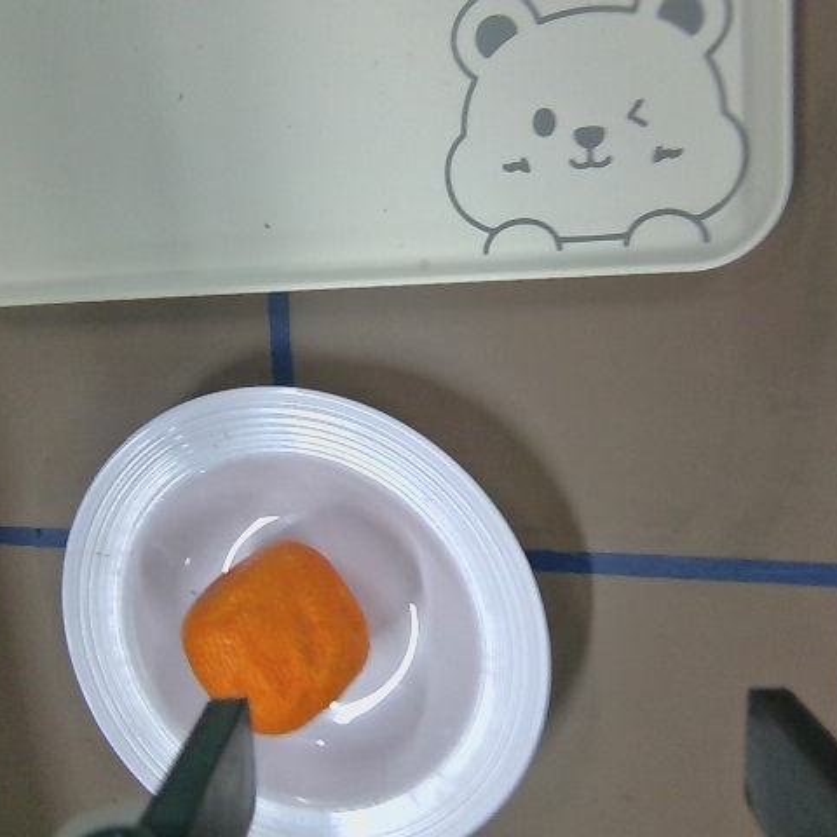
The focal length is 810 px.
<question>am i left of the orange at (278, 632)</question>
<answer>No</answer>
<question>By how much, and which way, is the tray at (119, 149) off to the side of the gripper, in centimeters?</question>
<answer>15.1cm left</answer>
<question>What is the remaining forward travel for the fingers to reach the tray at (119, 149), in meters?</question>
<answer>0.210m</answer>
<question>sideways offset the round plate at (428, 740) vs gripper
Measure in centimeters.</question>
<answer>1.6cm left</answer>
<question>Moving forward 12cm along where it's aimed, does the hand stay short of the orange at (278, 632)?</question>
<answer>Yes</answer>
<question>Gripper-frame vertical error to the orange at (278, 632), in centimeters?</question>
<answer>4.0cm down</answer>
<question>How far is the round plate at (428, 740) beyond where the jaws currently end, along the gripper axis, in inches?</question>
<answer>7.4in</answer>
